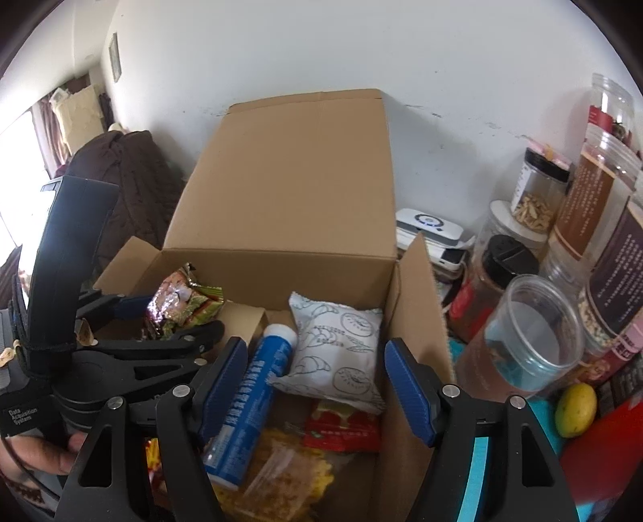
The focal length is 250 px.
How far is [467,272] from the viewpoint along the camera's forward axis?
244mm

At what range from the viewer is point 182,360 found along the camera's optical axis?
0.356ft

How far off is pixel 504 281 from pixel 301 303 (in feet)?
0.582

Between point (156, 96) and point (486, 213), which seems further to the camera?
point (156, 96)

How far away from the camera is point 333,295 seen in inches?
9.17

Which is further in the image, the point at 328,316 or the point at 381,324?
the point at 381,324

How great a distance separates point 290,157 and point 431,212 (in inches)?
8.65

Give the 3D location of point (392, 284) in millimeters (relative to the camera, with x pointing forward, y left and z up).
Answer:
(204, -64, -9)

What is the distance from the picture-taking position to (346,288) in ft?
0.730

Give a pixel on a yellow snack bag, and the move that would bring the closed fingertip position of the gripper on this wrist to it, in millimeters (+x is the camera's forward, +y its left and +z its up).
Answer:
(289, 470), offset (-5, 19, -93)

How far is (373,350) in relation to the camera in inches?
7.13

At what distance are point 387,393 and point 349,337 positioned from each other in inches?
2.20

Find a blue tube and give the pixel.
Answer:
(248,397)

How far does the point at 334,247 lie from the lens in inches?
7.82

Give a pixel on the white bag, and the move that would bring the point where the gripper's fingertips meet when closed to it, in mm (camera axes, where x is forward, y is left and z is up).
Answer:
(338, 352), offset (41, -14, -20)

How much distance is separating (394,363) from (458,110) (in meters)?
0.293

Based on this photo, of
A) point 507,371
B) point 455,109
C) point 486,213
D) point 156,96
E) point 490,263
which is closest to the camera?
point 507,371

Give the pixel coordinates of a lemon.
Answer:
[574,408]

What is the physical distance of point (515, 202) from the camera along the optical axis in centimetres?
20.0

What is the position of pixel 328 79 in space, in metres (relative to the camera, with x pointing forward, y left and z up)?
(0.292, -0.019, 0.296)

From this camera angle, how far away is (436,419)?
63 mm
